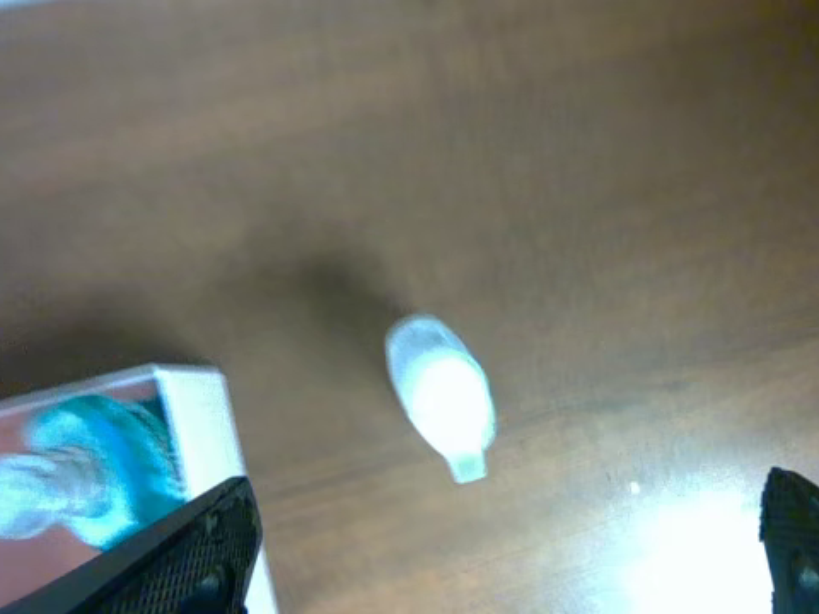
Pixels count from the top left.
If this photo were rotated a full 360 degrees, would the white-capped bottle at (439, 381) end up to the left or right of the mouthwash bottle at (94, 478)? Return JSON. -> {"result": "right"}
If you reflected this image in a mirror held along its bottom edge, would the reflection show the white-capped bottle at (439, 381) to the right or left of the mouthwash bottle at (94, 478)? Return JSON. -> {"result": "right"}
